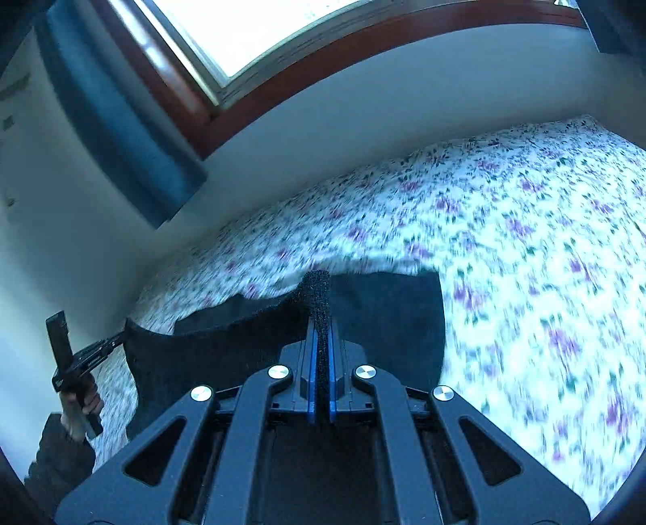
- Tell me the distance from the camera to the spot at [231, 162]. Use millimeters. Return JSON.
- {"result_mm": 630}
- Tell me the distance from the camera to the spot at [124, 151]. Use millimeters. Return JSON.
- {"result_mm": 472}
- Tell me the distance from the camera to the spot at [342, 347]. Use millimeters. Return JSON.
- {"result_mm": 97}
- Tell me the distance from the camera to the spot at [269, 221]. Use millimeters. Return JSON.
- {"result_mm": 624}
